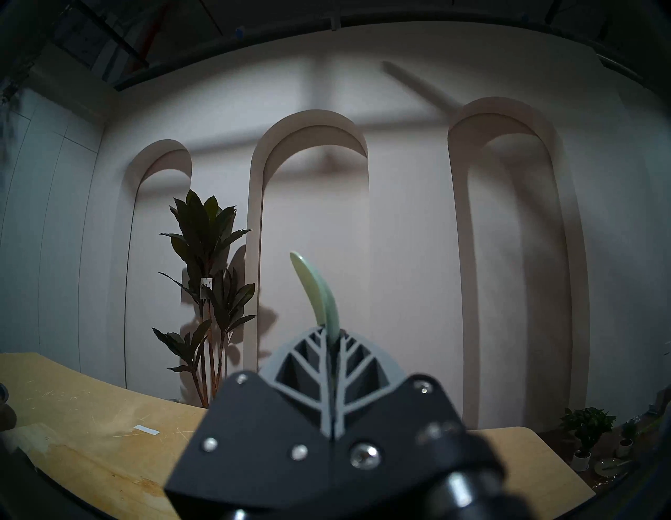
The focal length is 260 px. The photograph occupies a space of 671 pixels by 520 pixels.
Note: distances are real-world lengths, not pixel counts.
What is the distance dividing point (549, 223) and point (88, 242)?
3607mm

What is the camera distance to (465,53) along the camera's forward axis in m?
1.558

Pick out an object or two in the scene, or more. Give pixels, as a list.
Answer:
- green knife (317, 290)

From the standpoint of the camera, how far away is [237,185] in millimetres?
1710

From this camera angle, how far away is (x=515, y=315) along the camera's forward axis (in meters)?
1.461

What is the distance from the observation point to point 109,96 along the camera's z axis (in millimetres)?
2019

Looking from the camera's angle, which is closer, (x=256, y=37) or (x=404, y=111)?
(x=404, y=111)

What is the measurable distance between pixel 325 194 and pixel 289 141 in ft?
1.750

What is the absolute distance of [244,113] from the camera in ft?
5.874

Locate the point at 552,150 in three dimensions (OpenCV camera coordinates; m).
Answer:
(1.508, -0.752, 1.476)

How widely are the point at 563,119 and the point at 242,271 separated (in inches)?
93.40

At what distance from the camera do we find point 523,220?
1.526 metres

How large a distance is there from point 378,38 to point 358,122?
2.593 feet

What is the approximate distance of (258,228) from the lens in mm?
1811

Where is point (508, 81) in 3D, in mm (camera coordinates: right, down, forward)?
(1215, -1242, 1475)

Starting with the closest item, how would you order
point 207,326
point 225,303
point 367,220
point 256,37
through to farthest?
point 207,326 < point 225,303 < point 367,220 < point 256,37

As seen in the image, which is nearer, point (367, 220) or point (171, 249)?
point (367, 220)

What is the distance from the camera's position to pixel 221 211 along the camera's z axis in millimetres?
1534
